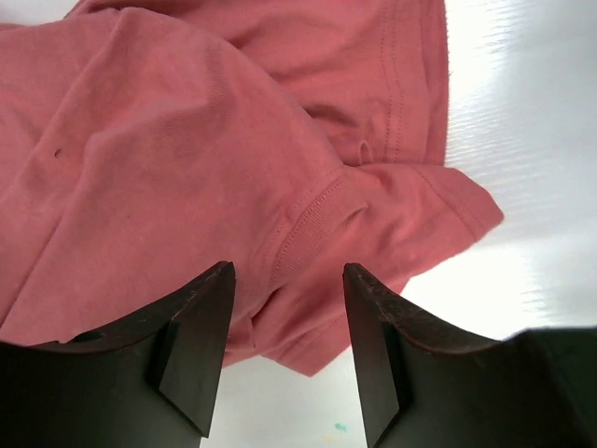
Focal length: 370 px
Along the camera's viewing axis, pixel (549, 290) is 20.7 centimetres out.
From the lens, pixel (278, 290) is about 19.6 centimetres away.
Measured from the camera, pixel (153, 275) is 15.3 centimetres away.
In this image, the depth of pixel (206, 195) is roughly 15.8 centimetres.
